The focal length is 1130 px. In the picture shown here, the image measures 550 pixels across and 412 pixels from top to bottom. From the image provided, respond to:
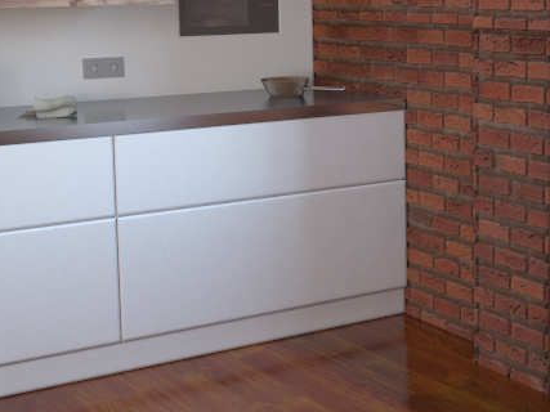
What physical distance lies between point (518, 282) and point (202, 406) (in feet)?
3.54

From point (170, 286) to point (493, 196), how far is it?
3.82 ft

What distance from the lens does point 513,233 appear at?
367 centimetres

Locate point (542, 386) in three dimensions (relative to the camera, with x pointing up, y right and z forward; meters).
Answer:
(-0.58, 0.86, 3.64)

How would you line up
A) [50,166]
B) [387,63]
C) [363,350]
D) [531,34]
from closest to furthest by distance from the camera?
1. [531,34]
2. [50,166]
3. [363,350]
4. [387,63]

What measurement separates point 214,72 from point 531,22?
5.50 ft

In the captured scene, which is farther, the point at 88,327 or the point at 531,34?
the point at 88,327

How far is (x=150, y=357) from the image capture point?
407 centimetres

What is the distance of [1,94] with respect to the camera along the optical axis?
438 centimetres

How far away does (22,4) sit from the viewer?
370 centimetres

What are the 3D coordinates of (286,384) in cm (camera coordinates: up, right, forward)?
(-59, 4, 383)

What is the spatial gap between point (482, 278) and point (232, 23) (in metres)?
1.63

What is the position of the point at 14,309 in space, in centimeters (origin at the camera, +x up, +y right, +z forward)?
(-32, -82, 380)

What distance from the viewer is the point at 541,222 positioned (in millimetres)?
3530

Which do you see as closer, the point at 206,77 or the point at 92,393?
the point at 92,393

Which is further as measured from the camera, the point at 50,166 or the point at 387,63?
the point at 387,63

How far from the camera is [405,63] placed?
4.36m

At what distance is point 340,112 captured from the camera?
4240 millimetres

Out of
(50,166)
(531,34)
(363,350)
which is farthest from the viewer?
(363,350)

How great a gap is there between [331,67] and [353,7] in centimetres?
31

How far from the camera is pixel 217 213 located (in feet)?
13.4

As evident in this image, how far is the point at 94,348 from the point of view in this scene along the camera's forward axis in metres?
3.96

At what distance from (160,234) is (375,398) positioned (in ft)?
3.07
